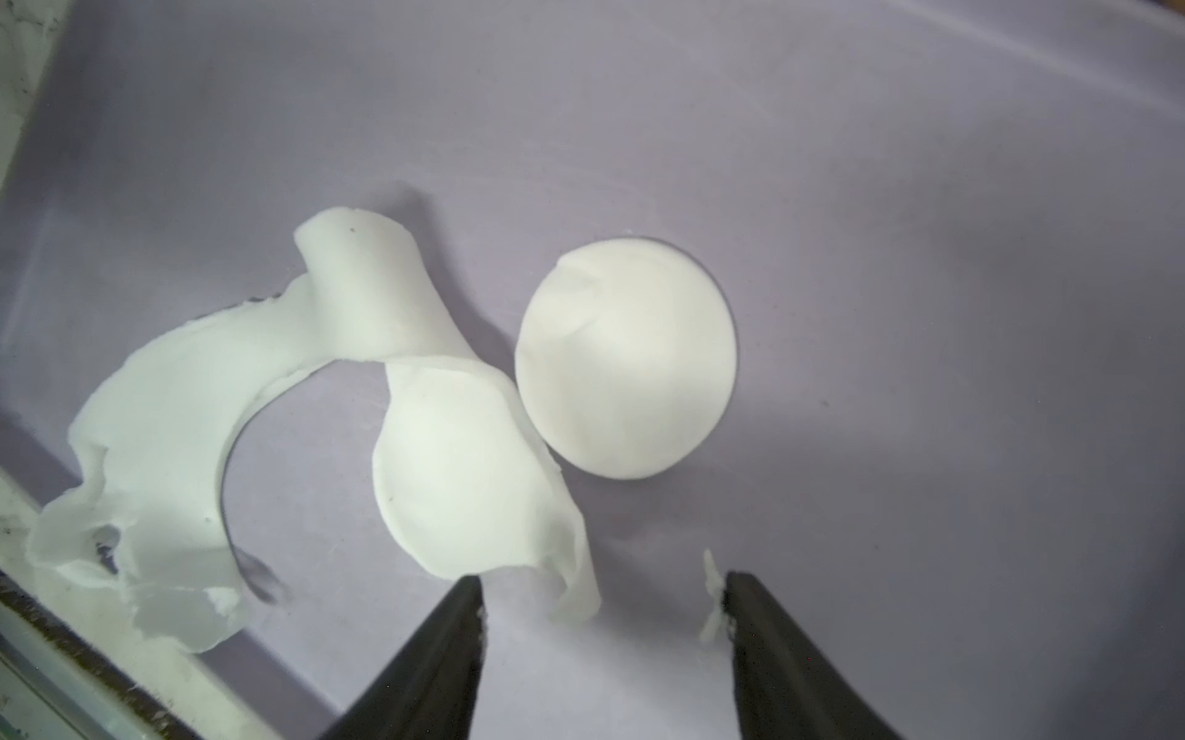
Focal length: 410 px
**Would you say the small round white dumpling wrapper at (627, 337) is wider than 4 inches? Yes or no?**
no

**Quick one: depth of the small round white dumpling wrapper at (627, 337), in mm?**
That's 121 millimeters.

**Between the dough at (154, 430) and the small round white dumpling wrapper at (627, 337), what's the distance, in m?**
Roughly 0.181 meters.

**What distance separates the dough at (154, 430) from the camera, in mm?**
Approximately 156 millimeters.

